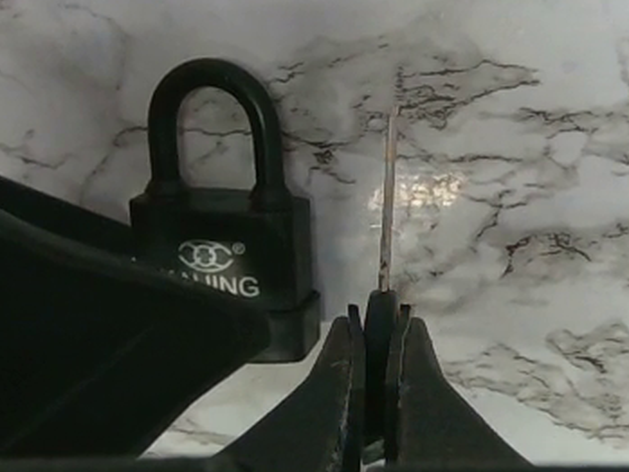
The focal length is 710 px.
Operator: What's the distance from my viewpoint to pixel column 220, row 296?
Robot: 18.0 cm
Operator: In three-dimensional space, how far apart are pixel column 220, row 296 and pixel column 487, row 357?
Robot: 9.1 cm
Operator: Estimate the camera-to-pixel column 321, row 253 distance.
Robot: 22.8 cm
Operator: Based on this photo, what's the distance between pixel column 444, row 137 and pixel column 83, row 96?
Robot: 11.8 cm
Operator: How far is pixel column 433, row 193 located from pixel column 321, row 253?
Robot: 4.3 cm
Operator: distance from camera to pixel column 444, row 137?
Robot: 19.9 cm
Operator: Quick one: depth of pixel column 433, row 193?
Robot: 20.7 cm
